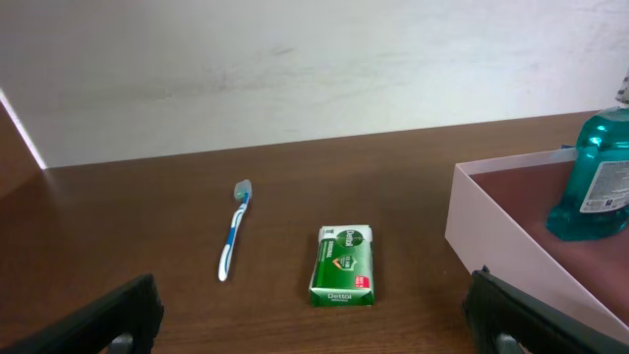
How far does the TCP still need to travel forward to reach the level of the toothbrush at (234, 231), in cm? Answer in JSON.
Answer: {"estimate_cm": 24.9}
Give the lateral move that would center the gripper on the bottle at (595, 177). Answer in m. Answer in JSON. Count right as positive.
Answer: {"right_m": 0.249}
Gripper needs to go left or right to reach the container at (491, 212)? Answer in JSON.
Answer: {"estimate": "right"}
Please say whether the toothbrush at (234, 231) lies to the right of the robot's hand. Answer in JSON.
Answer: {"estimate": false}
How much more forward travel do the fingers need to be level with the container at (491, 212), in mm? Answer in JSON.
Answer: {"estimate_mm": 147}
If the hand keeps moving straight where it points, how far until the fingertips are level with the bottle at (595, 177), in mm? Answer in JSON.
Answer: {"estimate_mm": 182}
